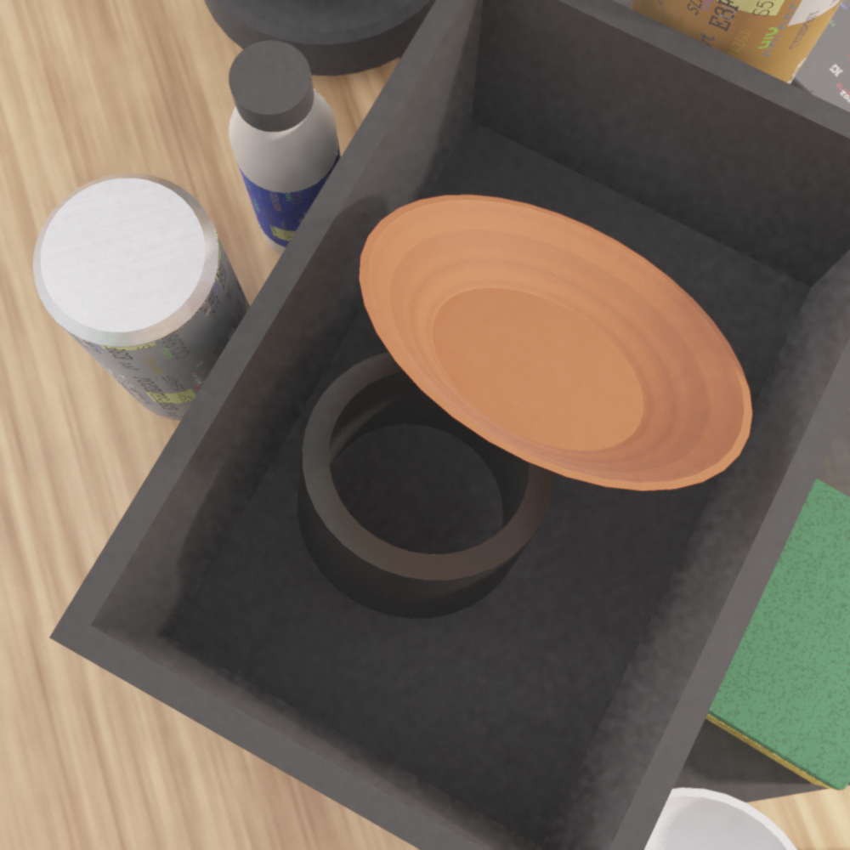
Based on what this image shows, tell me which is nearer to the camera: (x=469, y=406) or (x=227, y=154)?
(x=469, y=406)

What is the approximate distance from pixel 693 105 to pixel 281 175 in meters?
0.16

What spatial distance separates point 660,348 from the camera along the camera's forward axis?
40.4cm

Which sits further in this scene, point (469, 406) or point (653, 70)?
point (653, 70)

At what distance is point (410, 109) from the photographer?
16.15 inches

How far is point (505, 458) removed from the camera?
439mm

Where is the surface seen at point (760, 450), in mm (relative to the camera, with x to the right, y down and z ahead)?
(133, 10, 428)

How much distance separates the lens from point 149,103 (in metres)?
0.53

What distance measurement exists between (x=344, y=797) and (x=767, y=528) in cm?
16.5

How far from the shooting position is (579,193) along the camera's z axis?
1.693 feet

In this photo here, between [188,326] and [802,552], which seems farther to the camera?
[802,552]

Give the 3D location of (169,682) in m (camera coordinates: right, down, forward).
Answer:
(-0.083, 0.084, 0.350)

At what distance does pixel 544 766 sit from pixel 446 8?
30.8 cm

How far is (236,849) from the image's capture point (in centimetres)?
45.1

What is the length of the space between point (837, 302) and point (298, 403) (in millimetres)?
229

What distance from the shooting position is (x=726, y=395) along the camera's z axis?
38.1 centimetres

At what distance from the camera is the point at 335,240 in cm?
40.1
